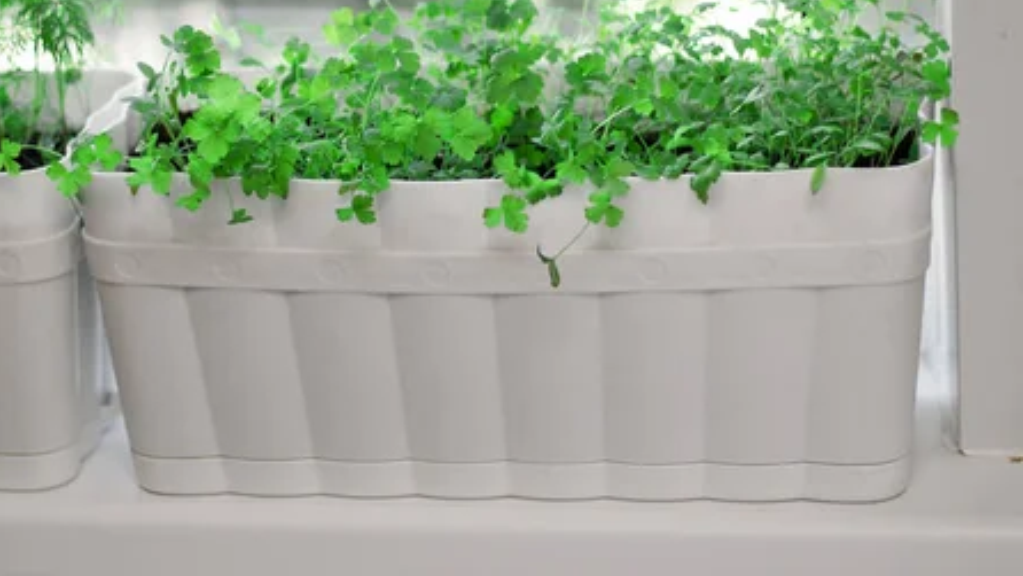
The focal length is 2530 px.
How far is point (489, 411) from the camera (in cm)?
120.2
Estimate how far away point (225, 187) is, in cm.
118.6
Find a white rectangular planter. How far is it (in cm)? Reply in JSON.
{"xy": [519, 356], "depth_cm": 118.7}
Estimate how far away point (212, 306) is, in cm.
119.9
